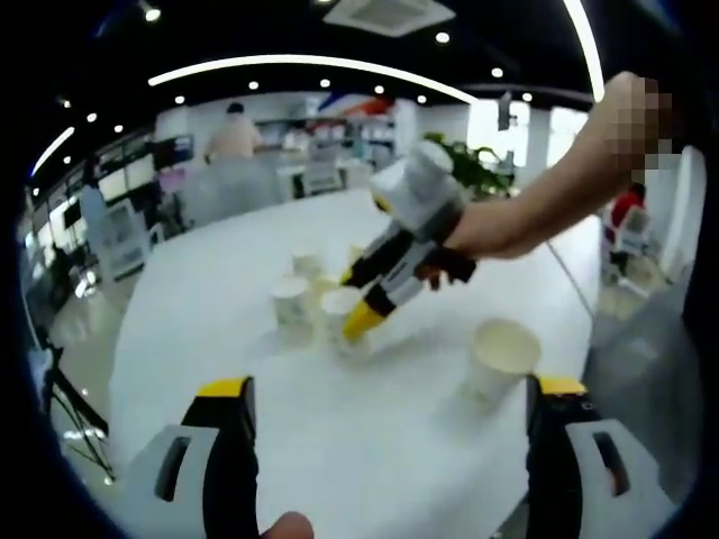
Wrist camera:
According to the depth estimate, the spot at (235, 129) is 166 cm from the camera.
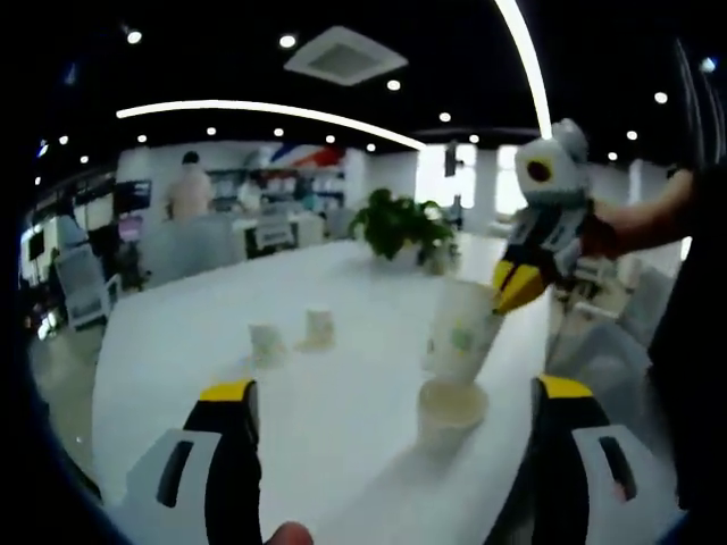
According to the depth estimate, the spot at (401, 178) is 588 cm from the camera.
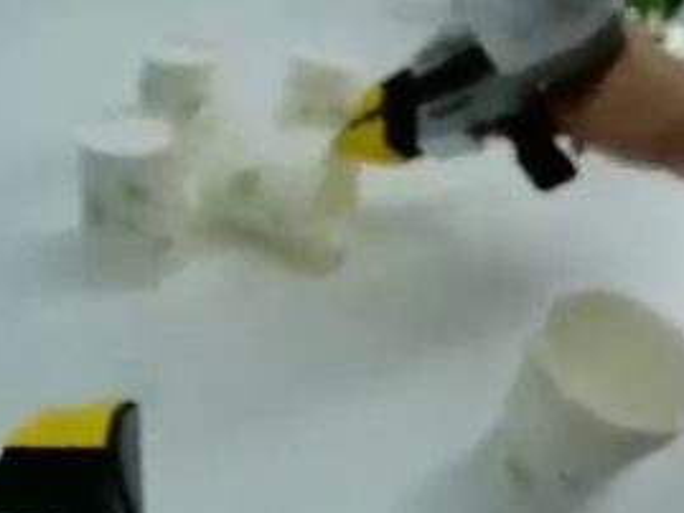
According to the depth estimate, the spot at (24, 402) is 22 cm from the camera.
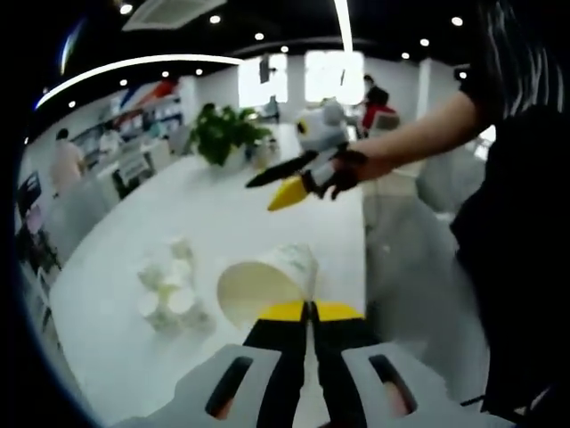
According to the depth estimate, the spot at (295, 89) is 447 cm from the camera.
